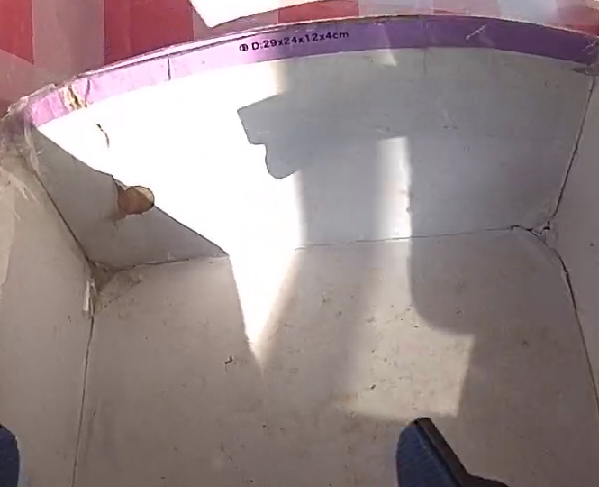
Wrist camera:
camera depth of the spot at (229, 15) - 34.1cm.
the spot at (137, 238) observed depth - 26.6cm.
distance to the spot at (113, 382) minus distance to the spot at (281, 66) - 4.2cm.
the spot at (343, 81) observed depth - 21.0cm.
